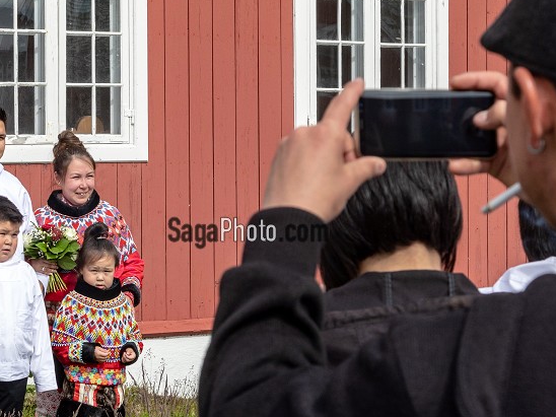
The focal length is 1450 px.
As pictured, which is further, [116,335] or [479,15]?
[479,15]

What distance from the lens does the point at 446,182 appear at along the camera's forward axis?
97.3 inches

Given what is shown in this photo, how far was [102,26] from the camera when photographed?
393 inches

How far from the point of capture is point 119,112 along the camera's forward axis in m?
10.0

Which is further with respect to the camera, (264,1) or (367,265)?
(264,1)

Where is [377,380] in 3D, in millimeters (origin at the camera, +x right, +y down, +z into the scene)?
(95, 165, 1380)

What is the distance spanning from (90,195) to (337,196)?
5.73 metres

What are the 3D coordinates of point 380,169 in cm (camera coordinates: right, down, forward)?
(12, -4, 168)

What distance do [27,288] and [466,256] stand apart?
5472mm

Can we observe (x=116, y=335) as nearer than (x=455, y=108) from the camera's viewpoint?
No

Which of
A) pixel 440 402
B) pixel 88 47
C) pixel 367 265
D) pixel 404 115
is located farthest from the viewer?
pixel 88 47

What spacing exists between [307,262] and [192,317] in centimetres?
872

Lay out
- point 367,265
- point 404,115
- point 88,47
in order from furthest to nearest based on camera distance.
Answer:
point 88,47, point 367,265, point 404,115

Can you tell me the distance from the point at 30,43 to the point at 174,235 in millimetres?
1643

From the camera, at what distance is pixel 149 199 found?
10017 millimetres

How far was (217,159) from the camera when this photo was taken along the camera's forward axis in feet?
33.7

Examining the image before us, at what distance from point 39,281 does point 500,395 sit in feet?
19.3

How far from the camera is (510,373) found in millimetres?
1345

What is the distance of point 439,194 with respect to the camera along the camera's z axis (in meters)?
2.47

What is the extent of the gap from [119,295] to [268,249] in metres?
5.40

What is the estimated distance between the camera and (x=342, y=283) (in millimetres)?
2542

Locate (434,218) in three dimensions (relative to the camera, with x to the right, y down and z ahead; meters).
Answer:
(0.27, 0.02, 2.48)

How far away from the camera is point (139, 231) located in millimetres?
9988
